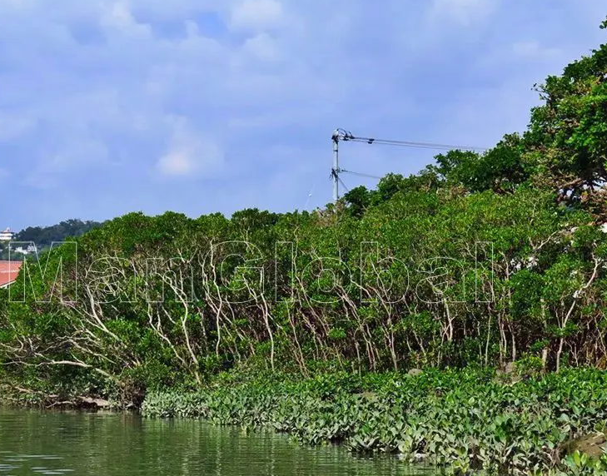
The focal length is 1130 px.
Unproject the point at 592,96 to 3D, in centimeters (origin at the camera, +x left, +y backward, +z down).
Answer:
(-745, -2969, -364)

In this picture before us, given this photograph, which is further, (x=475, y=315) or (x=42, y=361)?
(x=42, y=361)

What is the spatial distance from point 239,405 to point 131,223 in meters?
10.9

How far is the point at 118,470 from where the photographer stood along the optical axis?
19472 mm

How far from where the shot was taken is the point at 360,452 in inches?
917

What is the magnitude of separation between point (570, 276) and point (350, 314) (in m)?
8.06

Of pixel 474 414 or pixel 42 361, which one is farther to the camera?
pixel 42 361

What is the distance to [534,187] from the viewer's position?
37.1m

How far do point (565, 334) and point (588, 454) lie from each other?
54.9 ft

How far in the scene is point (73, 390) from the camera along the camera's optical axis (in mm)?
44364

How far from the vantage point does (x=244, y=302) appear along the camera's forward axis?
132 ft

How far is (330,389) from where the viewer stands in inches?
1155

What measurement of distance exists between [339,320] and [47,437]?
40.6ft

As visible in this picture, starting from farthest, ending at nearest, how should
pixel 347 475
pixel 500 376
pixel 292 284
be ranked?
pixel 292 284
pixel 500 376
pixel 347 475

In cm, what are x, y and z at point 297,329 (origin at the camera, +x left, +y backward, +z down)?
(21, -3992, 323)

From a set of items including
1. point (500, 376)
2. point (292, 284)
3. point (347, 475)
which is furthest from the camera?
point (292, 284)

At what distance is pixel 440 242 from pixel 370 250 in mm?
2759

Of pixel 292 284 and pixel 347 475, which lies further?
pixel 292 284

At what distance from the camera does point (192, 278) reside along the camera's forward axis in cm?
4080

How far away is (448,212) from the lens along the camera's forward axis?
35853 mm

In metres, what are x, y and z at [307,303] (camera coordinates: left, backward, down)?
(-0.14, -38.00, 2.20)

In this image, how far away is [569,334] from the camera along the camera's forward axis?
108 feet

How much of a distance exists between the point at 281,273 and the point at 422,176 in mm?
11745
